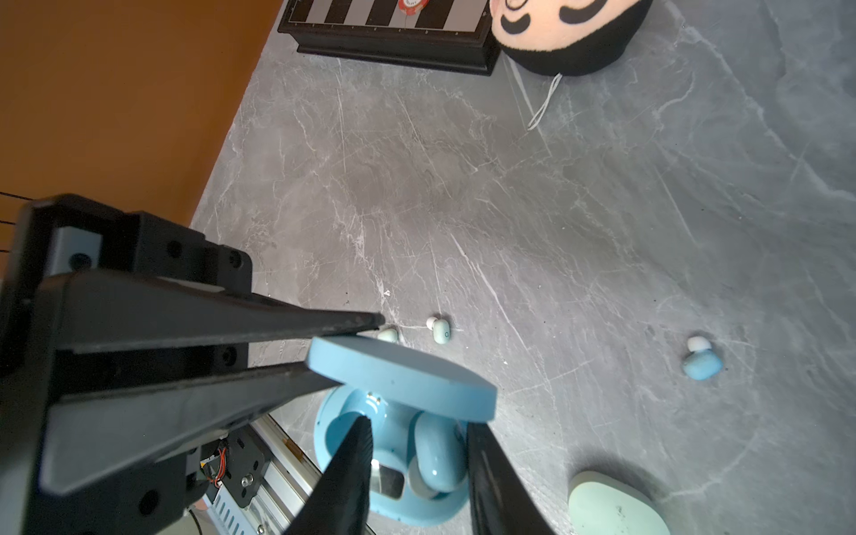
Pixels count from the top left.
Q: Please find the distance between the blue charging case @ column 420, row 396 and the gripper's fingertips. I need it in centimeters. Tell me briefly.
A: The distance separating the blue charging case @ column 420, row 396 from the fingertips is 3 cm.
